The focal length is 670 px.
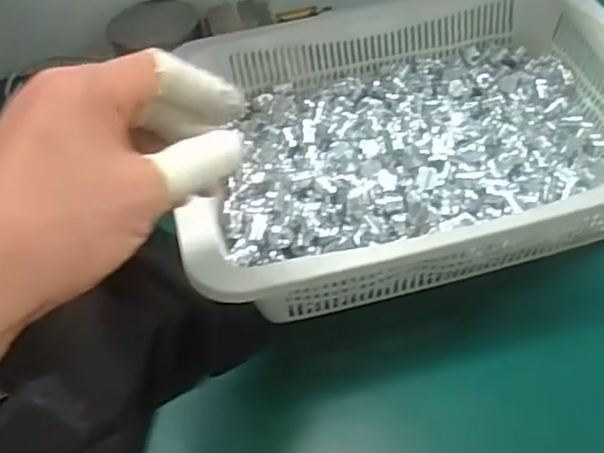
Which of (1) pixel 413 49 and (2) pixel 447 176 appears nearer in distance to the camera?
(2) pixel 447 176

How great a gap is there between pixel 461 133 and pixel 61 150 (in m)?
0.28

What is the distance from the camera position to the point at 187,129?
12.42 inches

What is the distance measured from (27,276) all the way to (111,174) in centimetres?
4.6

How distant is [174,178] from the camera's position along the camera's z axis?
0.929 feet

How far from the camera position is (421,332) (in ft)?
1.77

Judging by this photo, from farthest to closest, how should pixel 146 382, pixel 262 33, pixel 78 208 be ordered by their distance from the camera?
pixel 262 33, pixel 146 382, pixel 78 208

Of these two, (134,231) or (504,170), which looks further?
(504,170)

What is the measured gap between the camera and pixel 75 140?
25.3cm

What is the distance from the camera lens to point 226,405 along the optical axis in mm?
554

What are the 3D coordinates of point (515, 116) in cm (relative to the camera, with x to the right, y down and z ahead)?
(15.8, -8.2, 48.2)

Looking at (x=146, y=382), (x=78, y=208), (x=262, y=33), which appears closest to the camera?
(x=78, y=208)

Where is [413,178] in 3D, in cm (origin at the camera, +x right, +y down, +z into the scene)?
(7.0, -3.0, 41.2)

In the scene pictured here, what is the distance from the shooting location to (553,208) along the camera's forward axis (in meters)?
0.37

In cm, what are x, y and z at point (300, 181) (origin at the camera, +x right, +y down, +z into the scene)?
(0.0, -2.8, 41.5)

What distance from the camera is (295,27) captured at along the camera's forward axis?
0.52 m

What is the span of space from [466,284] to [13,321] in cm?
36.7

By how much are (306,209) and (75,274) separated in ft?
0.58

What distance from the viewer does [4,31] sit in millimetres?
577

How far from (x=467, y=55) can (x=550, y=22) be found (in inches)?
2.73

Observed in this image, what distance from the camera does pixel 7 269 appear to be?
0.23 metres

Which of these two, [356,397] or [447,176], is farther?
[356,397]

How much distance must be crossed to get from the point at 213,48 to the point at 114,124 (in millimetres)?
249
